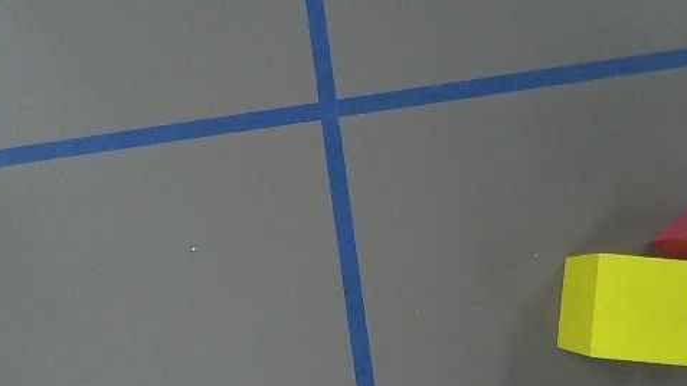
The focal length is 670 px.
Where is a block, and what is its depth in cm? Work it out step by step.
Pixel: (631, 307)
Opposite edges: (626, 359), (635, 257)
Size in pixels = sqrt((635 - 626)^2 + (359 - 257)^2) = 102 px
Physical size: about 4.8 cm
Distance = focal length * physical size / size in pixels = 670 * 4.8 / 102 = 31.5 cm
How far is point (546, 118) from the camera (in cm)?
36.8
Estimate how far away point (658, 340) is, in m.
0.312
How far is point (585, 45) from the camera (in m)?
0.367
